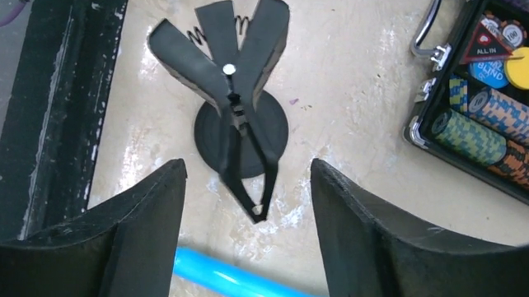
How far must the jaws travel forward to reach the level of the clip stand at pixel x=225, y=71?
A. 12 centimeters B. 18 centimeters
A
Does the extended centerline of the gripper come within 2 centimeters of the clip stand at pixel x=225, y=71?
A. No B. Yes
A
